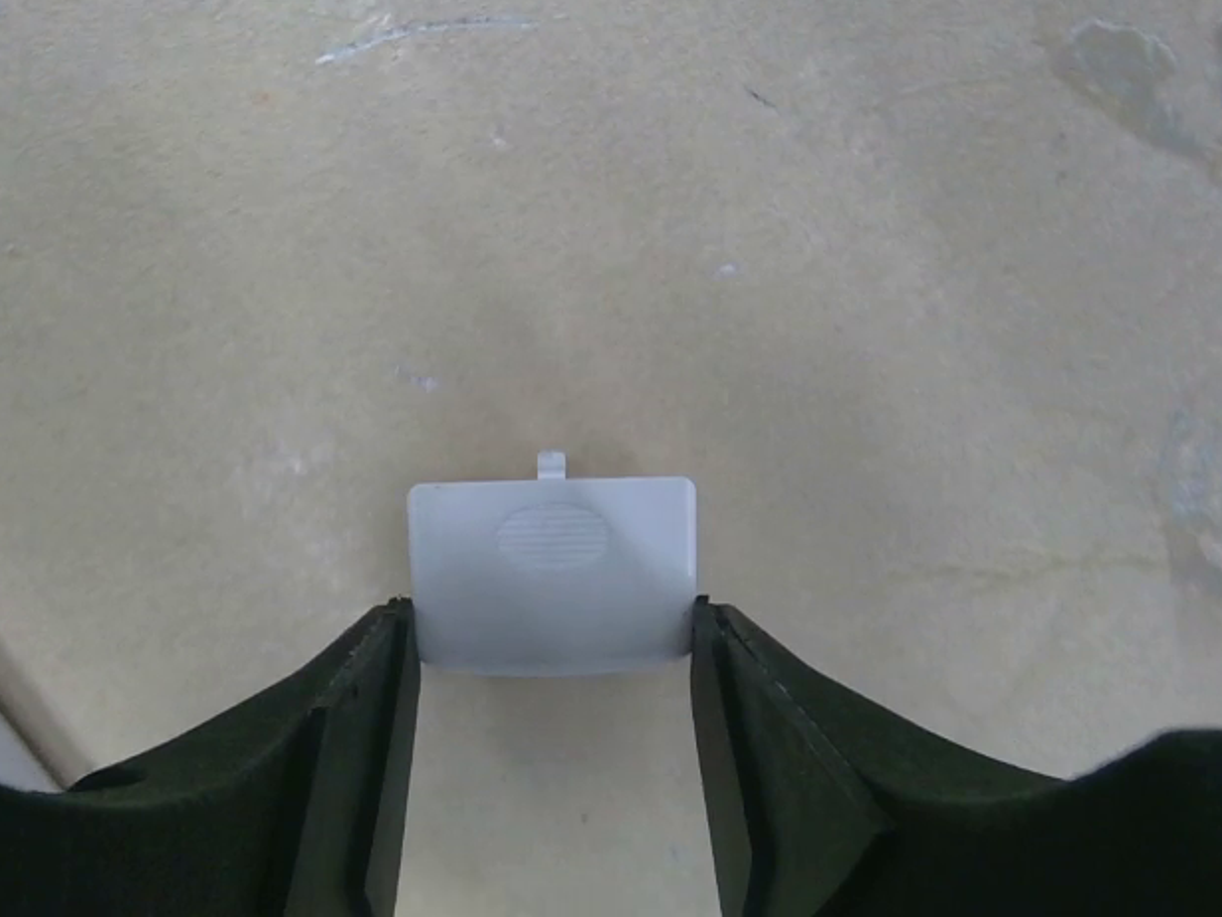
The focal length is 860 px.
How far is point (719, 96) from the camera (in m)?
0.147
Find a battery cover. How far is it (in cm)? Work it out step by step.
Location: (554, 576)
Edges: (411, 564), (697, 564)
Apparent size = 697 - 411 = 286 px
Real size: about 4.8 cm
Depth = focal length * real size / apparent size = 860 * 4.8 / 286 = 14.4 cm
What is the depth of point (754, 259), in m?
0.154
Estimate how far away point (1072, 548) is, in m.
0.173
